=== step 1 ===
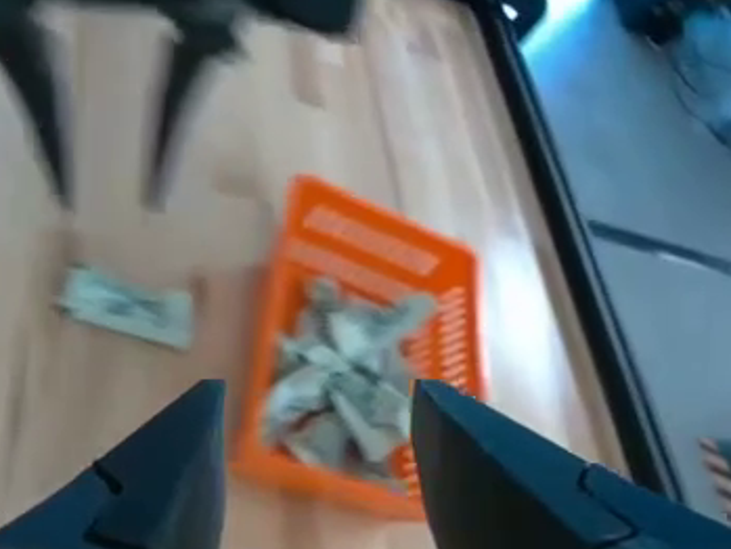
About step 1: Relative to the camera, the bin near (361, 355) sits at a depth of 34 cm.
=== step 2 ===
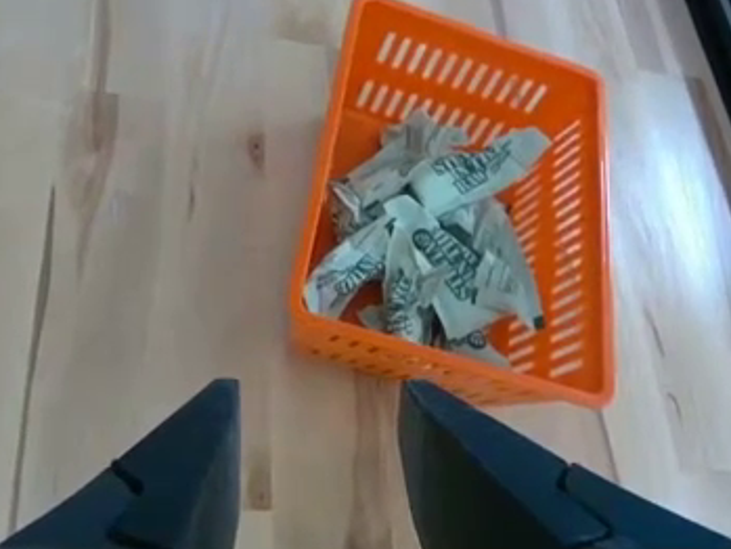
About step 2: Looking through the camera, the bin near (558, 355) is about 26 cm away.
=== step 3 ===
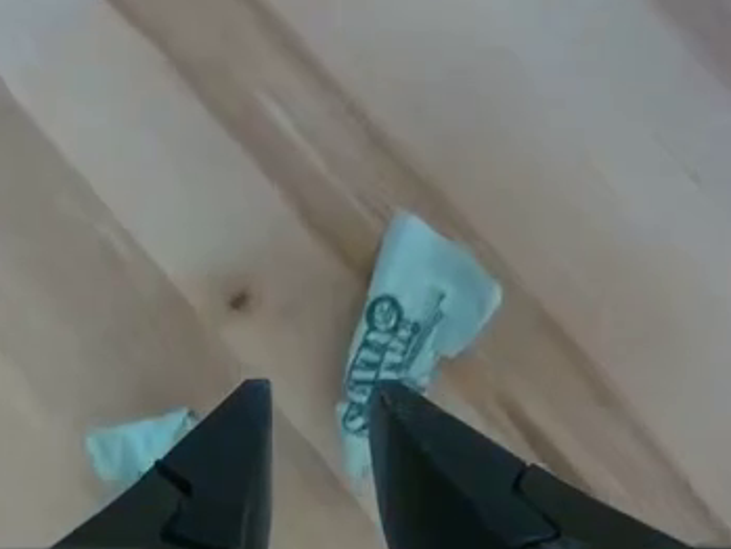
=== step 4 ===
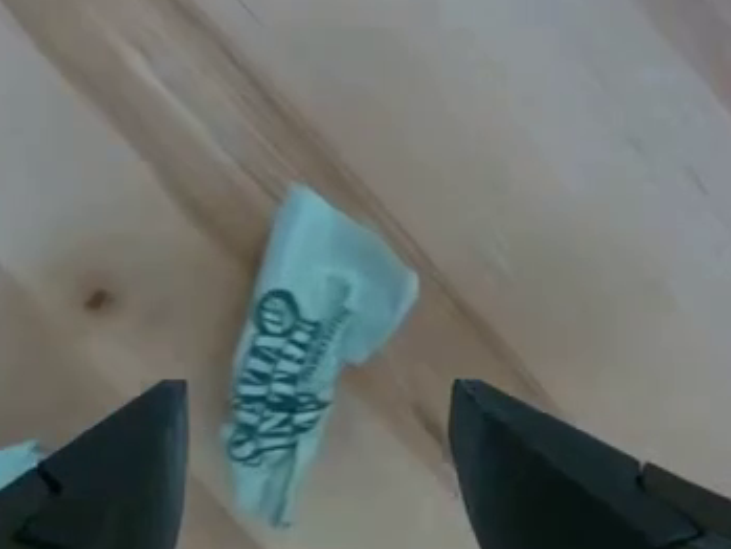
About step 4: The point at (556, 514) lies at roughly 8 cm from the camera.
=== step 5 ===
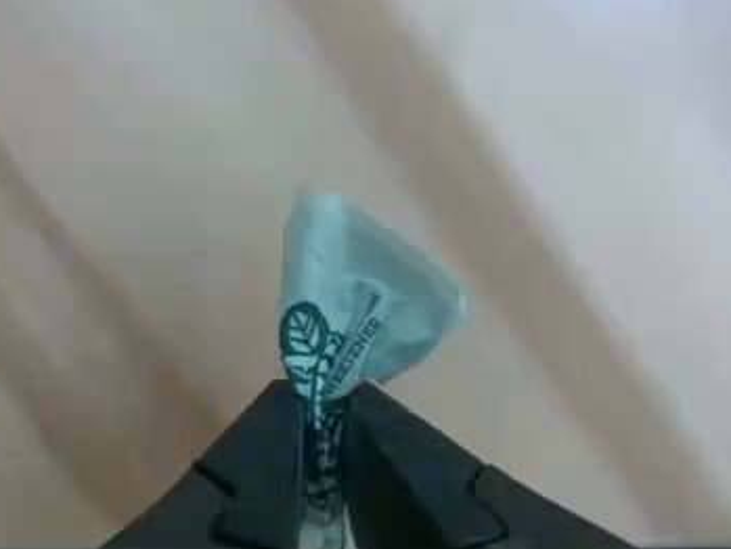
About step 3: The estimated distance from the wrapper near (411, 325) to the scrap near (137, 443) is 7 cm.
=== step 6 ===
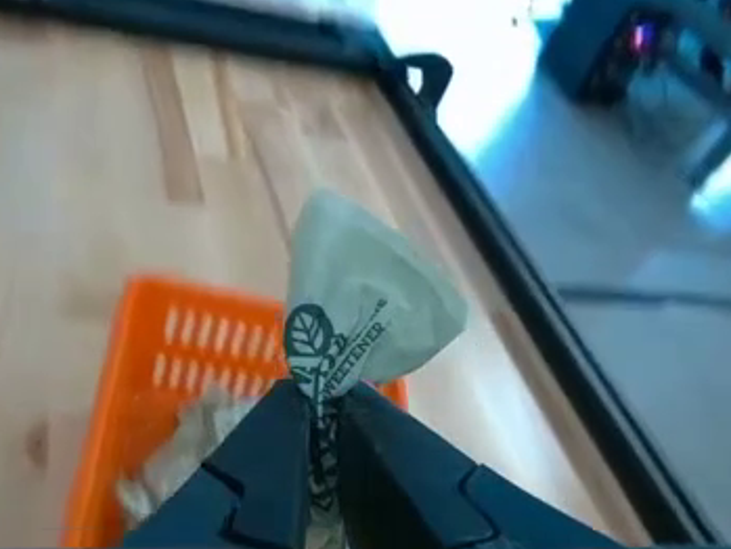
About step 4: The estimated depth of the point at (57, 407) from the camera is 12 cm.
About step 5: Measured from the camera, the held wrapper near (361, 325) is 11 cm away.
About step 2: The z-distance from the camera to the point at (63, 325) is 24 cm.
